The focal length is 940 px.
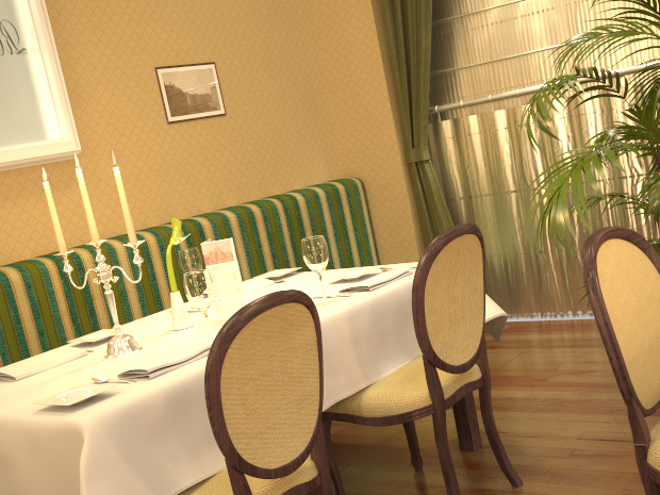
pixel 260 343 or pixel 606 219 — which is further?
pixel 606 219

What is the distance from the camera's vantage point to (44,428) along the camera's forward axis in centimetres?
237

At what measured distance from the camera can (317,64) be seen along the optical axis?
5.99 meters

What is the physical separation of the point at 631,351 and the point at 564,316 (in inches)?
134

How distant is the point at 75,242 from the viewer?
178 inches

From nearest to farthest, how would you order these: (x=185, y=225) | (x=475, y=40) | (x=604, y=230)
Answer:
(x=604, y=230), (x=185, y=225), (x=475, y=40)

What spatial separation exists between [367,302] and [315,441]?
2.37ft

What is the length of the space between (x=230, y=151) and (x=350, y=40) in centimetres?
110

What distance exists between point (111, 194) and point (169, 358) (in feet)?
7.06

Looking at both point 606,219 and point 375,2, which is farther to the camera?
point 375,2

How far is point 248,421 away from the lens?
2.32 meters

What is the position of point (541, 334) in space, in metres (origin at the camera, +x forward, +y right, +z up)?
(5.21, 1.18, -0.49)

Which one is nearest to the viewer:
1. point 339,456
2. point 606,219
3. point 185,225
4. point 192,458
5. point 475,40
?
point 192,458

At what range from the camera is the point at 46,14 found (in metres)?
4.41

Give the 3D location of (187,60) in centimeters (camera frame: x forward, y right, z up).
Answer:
(515, -76, 100)

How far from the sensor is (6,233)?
424 cm

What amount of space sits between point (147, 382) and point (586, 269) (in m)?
1.18

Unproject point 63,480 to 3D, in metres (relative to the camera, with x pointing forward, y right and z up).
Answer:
(2.38, -0.67, -0.59)

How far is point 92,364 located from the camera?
2.94m

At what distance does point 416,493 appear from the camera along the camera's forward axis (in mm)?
3336

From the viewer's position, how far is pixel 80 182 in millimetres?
2965

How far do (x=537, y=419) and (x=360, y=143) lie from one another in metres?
2.58

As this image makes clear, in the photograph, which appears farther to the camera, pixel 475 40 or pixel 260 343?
pixel 475 40
